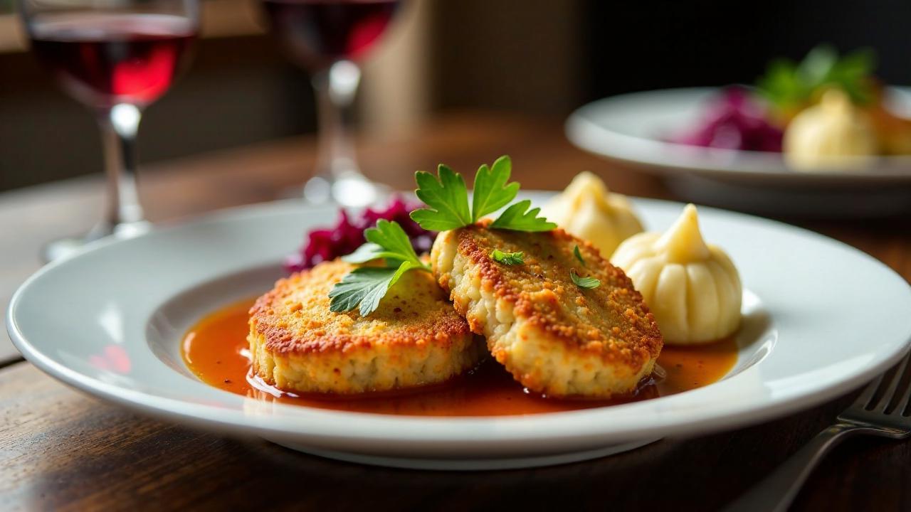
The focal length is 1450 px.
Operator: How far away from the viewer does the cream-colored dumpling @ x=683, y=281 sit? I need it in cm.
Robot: Around 50.0 centimeters.
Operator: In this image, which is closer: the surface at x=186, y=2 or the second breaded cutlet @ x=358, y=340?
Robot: The second breaded cutlet @ x=358, y=340.
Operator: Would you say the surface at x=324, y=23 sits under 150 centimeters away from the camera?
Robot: Yes.
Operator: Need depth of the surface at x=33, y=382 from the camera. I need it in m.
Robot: Around 0.479 meters.
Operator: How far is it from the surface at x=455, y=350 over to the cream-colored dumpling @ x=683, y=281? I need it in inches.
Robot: Around 3.8 inches.
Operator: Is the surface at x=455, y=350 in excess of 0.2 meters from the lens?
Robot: Yes.
